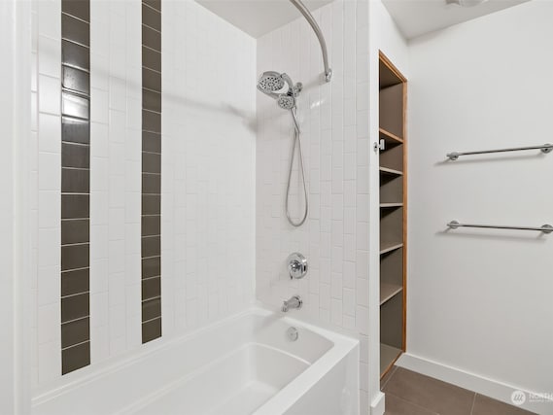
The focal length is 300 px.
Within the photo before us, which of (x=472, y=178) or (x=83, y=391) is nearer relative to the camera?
(x=83, y=391)

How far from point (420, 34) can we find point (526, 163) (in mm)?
1071

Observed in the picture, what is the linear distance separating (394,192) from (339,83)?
3.13ft

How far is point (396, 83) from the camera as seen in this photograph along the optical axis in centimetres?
213

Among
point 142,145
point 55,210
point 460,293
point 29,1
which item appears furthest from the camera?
point 460,293

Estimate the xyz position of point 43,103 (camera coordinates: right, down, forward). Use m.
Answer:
(-0.84, -0.38, 1.07)

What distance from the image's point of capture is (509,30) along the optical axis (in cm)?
175

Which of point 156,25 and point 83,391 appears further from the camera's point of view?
point 156,25

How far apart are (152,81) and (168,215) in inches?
25.2

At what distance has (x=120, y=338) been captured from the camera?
4.30 feet

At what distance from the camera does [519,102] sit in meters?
1.73

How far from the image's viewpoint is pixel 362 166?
1530 mm

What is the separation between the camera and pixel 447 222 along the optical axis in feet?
6.46

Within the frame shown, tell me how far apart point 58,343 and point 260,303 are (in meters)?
1.10

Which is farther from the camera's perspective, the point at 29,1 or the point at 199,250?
the point at 199,250

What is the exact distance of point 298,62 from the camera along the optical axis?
1760 mm

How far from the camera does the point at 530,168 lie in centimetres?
170

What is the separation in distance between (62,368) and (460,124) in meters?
2.41

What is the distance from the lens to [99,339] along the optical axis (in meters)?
1.24

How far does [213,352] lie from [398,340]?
1.33 meters

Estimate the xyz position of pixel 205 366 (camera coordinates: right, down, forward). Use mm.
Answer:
(-375, 841, 1579)

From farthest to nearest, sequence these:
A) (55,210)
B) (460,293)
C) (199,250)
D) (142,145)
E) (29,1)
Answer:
1. (460,293)
2. (199,250)
3. (142,145)
4. (55,210)
5. (29,1)

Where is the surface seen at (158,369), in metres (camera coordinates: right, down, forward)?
(-0.55, 0.76, 1.40)
